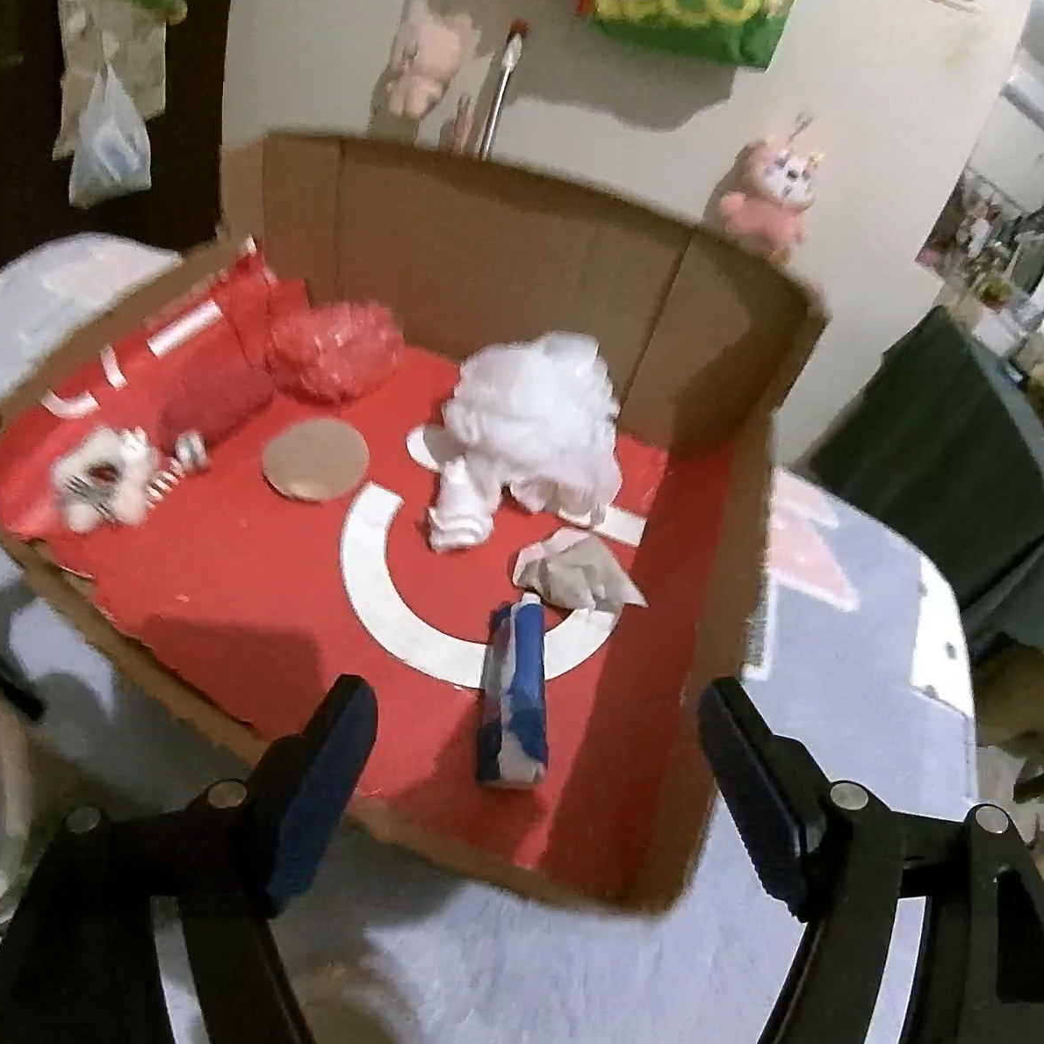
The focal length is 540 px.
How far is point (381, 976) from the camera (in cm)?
14.0
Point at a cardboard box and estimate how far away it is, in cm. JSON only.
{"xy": [504, 239], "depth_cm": 26.6}
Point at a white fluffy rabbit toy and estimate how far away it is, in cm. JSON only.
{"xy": [100, 480], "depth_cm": 20.5}
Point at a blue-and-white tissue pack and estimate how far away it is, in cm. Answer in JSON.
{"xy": [513, 695], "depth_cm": 19.4}
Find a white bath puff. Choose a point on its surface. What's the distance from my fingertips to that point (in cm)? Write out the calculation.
Where the fingertips would meet: at (537, 693), depth ~ 12.9 cm
White bath puff: at (539, 423), depth ~ 24.0 cm
Forward = object depth - fingertip depth = 24.0 - 12.9 = 11.1 cm
Right of the fingertips ~ 0.2 cm
Down from the fingertips ~ -9.0 cm
Distance = sqrt(forward**2 + right**2 + down**2) = sqrt(11.1**2 + 0.2**2 + (-9.0)**2) = 14.3 cm
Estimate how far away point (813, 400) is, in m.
1.129
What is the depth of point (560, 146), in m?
0.899
